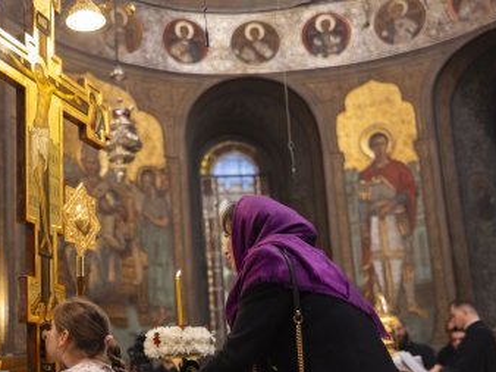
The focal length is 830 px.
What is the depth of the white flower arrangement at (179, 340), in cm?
446.9
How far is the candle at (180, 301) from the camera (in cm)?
455.1
